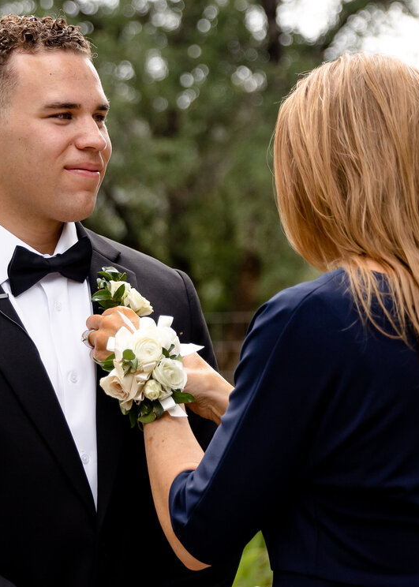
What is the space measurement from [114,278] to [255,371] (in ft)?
1.84

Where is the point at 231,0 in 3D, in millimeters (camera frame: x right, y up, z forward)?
(335, 4451, 18495)

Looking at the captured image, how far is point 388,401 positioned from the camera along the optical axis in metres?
1.81

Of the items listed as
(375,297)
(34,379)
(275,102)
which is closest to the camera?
(375,297)

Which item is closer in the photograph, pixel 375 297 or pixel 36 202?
pixel 375 297

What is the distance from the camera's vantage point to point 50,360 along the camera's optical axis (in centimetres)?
225

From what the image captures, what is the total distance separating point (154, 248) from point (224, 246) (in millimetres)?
1138

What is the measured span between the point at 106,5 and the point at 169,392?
17.3 metres

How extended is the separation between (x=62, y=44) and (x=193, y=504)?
0.94 meters

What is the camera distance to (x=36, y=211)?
2.28 metres

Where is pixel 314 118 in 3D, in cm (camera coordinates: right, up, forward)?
(17, 28, 192)

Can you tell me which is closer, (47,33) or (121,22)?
(47,33)

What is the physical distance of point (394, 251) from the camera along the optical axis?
6.22 feet

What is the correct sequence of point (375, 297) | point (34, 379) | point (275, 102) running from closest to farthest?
1. point (375, 297)
2. point (34, 379)
3. point (275, 102)

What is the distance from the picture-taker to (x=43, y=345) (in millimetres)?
2255

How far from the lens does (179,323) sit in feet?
8.15

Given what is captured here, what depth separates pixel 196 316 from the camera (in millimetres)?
2544

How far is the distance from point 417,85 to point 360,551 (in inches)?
29.2

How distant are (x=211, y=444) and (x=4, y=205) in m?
0.71

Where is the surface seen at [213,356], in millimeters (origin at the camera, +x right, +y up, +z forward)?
(9, -138, 2654)

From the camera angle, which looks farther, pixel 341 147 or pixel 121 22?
pixel 121 22

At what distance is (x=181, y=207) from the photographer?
19.1 metres

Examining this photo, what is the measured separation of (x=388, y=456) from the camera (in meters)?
1.82
